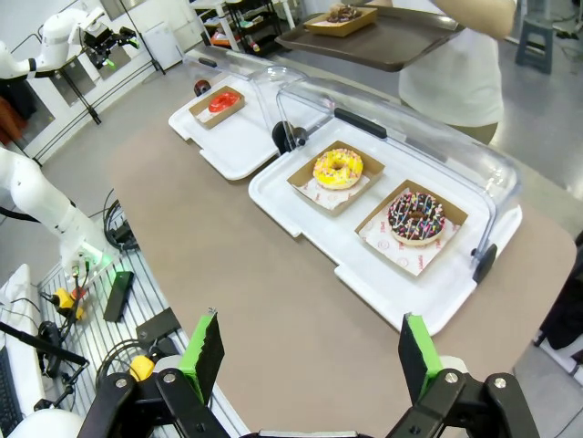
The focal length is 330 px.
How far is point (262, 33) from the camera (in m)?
2.96
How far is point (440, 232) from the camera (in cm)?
48.5
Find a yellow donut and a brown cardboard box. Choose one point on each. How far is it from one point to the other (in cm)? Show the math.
Yellow donut: at (339, 168), depth ≈ 63.0 cm
Brown cardboard box: at (334, 29), depth ≈ 64.0 cm
Difference in the image plane ≈ 32.3 cm
Depth difference = 64.0 - 63.0 = 1.0 cm
Distance = sqrt(difference in the image plane^2 + depth difference^2) = sqrt(32.3^2 + 1.0^2) = 32.3 cm
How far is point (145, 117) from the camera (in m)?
3.01
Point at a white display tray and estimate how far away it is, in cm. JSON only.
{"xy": [434, 296], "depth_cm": 44.7}
